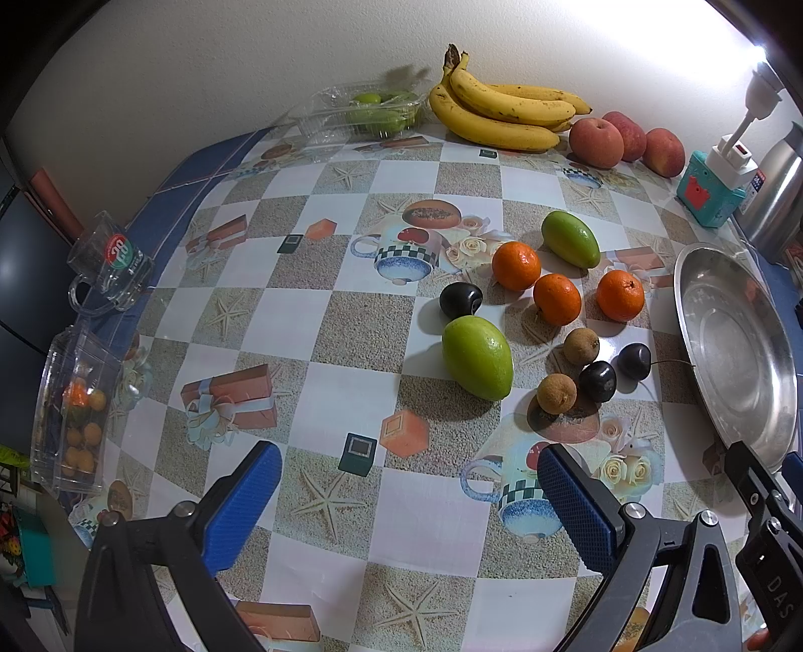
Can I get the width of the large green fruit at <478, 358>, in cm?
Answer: 3.8 centimetres
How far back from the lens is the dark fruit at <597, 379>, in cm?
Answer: 16.5 centimetres
